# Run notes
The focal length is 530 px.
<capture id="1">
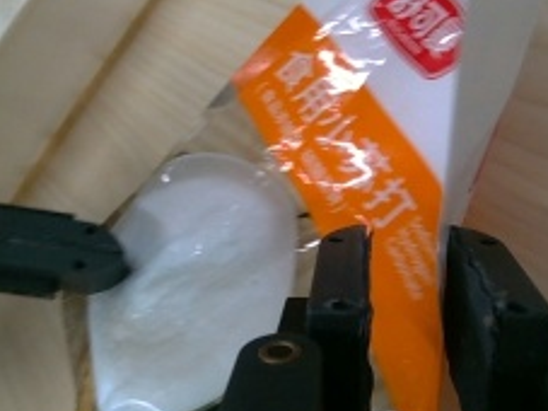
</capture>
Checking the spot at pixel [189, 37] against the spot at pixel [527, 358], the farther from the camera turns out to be the spot at pixel [189, 37].
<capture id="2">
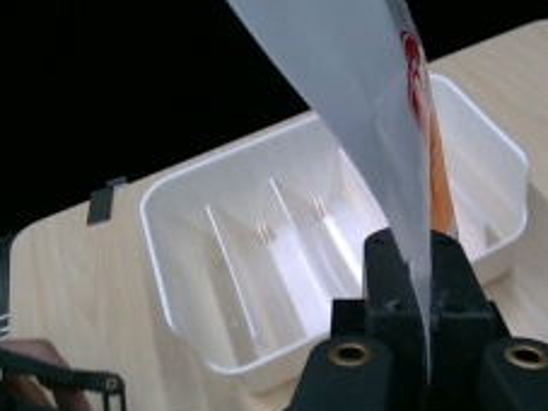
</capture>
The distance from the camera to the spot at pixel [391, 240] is 10.8 cm.
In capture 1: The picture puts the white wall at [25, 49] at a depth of 27.1 cm.
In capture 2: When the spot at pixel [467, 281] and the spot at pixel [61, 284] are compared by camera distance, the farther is the spot at pixel [61, 284].
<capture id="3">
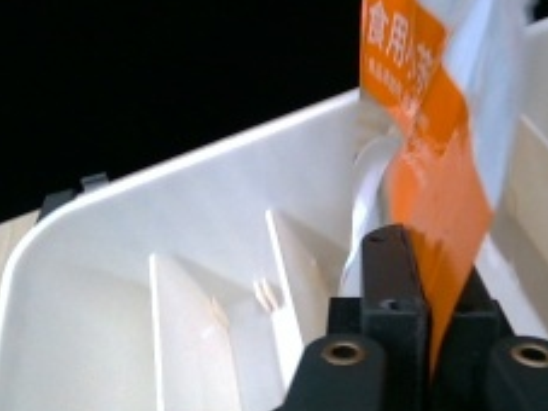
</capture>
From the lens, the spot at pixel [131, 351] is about 23.0 cm away.
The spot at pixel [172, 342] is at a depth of 19.7 cm.
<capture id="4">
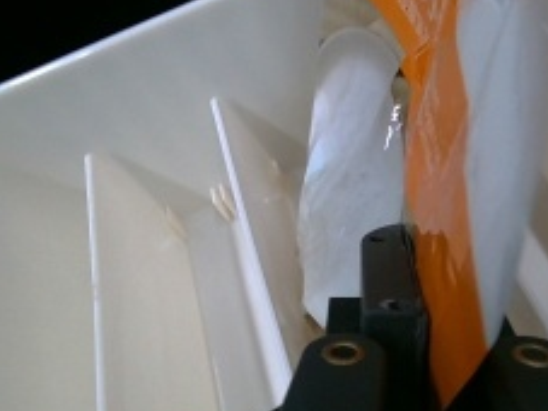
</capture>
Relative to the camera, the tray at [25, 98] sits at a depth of 18.7 cm.
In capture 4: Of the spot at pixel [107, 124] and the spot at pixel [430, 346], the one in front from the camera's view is the spot at pixel [430, 346].
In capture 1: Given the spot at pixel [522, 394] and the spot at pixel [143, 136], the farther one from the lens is the spot at pixel [143, 136].
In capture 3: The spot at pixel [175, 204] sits 20.9 cm from the camera.
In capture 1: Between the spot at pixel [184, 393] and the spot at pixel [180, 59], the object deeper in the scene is the spot at pixel [180, 59].
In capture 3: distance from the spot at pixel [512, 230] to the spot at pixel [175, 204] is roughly 15.0 cm
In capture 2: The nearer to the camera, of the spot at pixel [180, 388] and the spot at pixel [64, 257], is the spot at pixel [180, 388].
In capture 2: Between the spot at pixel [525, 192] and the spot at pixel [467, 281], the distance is 26.3 cm.
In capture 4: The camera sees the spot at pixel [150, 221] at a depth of 22.0 cm.
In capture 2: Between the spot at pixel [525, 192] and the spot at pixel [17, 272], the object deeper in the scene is the spot at pixel [17, 272].
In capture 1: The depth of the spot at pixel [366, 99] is 15.4 cm.
